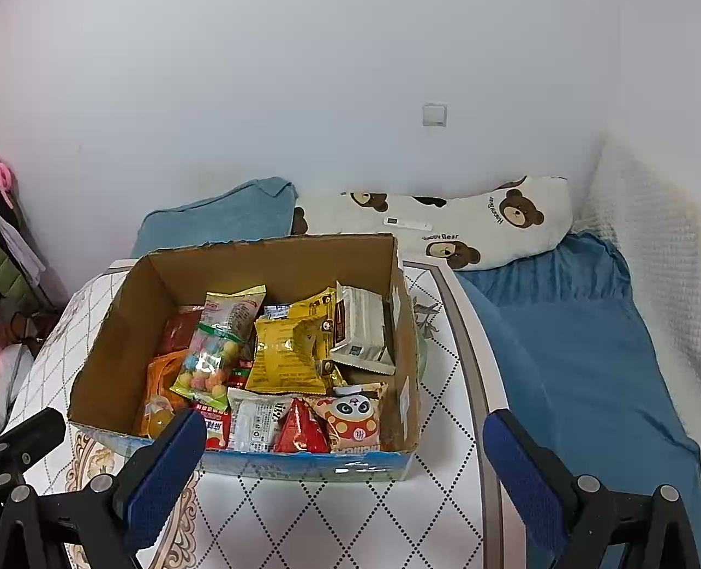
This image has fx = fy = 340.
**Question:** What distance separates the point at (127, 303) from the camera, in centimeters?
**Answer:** 35.3

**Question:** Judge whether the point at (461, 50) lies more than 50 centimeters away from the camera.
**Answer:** Yes.

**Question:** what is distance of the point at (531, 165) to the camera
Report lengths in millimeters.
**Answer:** 1083

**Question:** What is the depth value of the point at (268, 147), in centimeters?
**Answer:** 112.4

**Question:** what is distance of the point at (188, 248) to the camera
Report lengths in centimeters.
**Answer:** 38.8

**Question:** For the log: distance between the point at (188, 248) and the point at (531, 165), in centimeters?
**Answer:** 119.6

